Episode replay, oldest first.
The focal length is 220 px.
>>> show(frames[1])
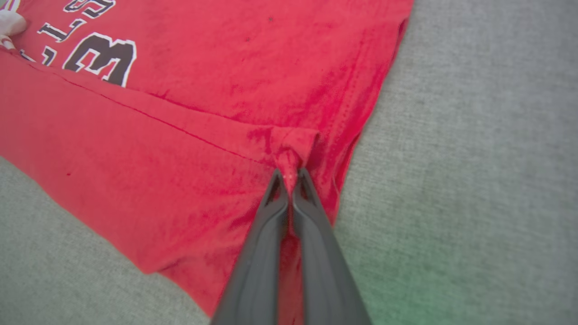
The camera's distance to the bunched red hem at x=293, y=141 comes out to 0.10m.
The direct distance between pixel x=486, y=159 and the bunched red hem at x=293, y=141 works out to 0.08m.
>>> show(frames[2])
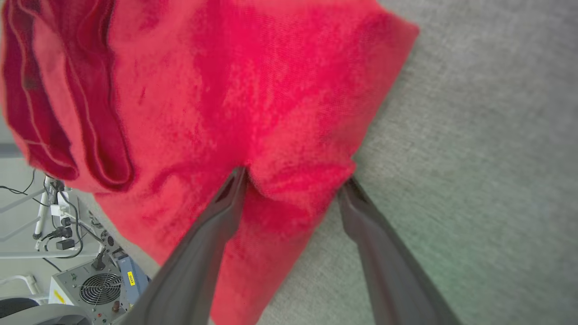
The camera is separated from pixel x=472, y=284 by 0.08m.
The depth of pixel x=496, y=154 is 0.08m.
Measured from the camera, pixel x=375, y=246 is 0.07m away.
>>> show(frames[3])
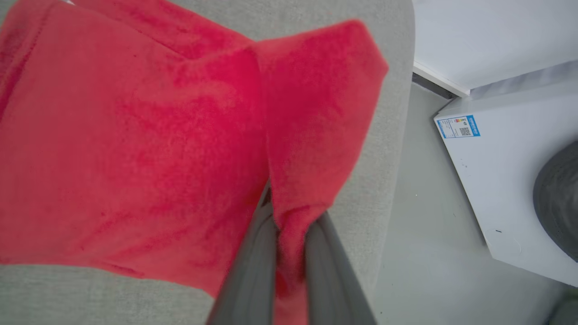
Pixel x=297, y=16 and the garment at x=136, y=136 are 0.16m apart.
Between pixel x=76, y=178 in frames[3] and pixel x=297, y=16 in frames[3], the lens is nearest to pixel x=76, y=178 in frames[3].
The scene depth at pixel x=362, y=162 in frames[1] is 0.10m.
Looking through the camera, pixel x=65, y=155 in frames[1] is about 0.13m away.
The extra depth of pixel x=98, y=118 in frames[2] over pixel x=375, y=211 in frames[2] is 0.06m.
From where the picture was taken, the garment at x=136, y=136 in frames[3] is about 0.13m away.
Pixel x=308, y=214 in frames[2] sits 0.10m from the camera.
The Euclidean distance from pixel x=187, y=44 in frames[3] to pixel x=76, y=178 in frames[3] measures 0.10m.
